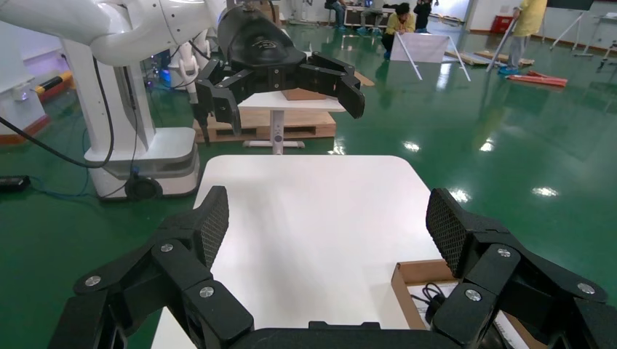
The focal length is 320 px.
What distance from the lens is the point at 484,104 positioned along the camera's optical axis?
342.0 centimetres

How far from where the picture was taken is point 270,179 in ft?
2.773

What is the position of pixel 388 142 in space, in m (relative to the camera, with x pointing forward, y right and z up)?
(2.635, 0.652, 0.293)

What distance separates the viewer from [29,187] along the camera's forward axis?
6.437 ft

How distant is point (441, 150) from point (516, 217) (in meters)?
0.838

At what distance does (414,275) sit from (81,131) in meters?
2.893

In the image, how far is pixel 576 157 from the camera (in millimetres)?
2479

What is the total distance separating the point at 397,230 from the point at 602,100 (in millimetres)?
4353

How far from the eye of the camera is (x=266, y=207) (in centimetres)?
74.8

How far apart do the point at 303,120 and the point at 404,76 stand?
2.264m

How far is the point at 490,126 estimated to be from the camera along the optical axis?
2.945 metres

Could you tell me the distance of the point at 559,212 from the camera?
1913 mm

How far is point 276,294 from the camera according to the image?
54.8 cm

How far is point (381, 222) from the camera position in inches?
27.67

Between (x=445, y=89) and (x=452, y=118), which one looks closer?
(x=452, y=118)

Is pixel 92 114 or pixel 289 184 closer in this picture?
pixel 289 184

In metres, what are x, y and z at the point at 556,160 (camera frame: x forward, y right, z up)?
(2.448, 1.922, 0.139)

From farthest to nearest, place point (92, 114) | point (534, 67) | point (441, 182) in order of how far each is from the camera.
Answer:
point (534, 67) > point (441, 182) > point (92, 114)

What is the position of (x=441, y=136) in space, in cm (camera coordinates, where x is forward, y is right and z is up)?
(275.2, 113.8, 36.4)

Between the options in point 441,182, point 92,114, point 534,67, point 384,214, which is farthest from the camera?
point 534,67

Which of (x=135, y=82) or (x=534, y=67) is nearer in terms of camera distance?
(x=135, y=82)

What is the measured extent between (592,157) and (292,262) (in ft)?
9.693

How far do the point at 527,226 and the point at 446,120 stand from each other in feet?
4.845
